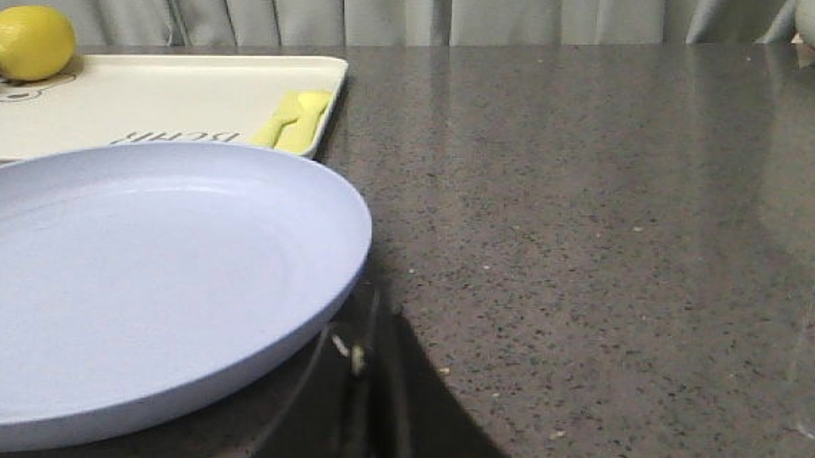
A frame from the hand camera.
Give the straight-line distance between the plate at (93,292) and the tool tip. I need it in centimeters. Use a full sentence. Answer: Distance from the claw tips to the plate at (93,292) is estimated at 22.9 centimetres.
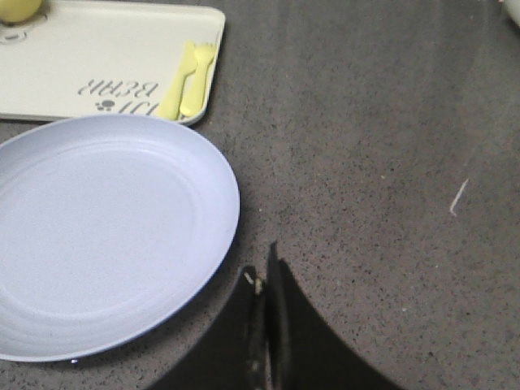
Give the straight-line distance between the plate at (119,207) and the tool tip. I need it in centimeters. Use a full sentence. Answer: Distance from the claw tips to the plate at (119,207) is estimated at 25.4 centimetres.
